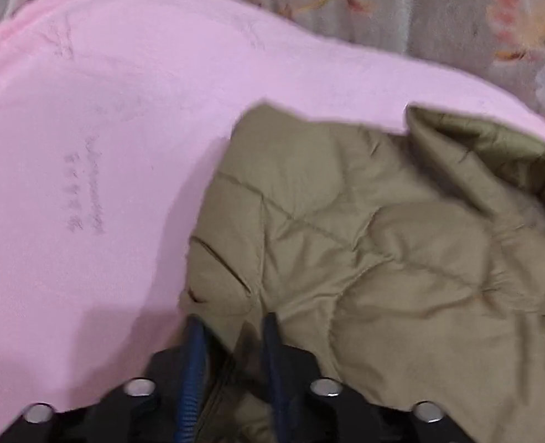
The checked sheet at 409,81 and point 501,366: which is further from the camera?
not in view

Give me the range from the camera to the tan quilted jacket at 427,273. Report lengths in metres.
approx. 0.16 m

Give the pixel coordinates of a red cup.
not in this picture

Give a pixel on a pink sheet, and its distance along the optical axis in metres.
40,207, 0.20 m

